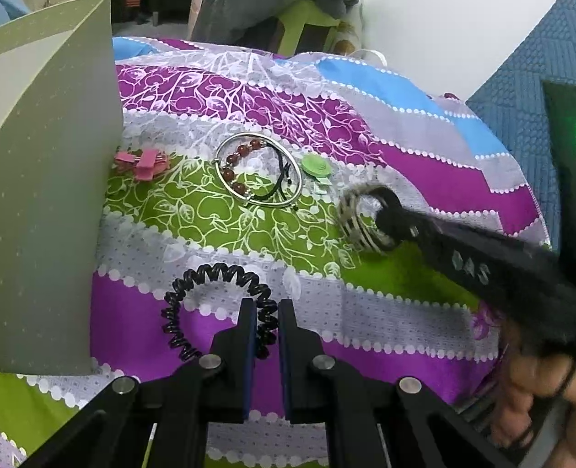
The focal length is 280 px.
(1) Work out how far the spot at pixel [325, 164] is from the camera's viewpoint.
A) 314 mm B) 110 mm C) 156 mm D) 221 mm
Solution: D
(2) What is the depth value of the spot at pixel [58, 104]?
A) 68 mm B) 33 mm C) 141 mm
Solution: A
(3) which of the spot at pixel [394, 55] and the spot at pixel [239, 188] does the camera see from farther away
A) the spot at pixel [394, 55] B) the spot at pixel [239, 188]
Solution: A
